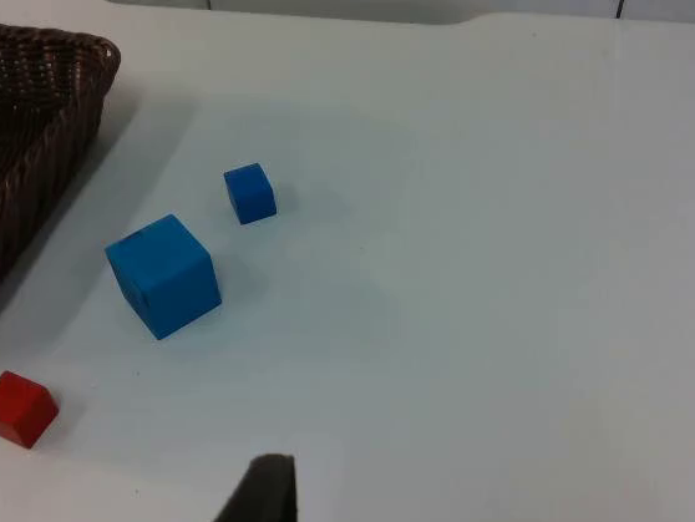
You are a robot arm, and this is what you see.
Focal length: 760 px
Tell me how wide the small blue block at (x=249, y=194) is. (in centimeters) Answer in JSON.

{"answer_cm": 3.2}

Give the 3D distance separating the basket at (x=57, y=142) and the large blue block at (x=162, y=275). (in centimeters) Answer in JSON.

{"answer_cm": 14.7}

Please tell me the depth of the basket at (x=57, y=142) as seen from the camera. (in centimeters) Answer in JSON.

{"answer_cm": 53.2}

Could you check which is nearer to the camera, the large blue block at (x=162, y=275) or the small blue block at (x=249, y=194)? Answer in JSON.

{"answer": "large blue block"}

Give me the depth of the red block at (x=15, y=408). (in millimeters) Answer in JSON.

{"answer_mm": 434}

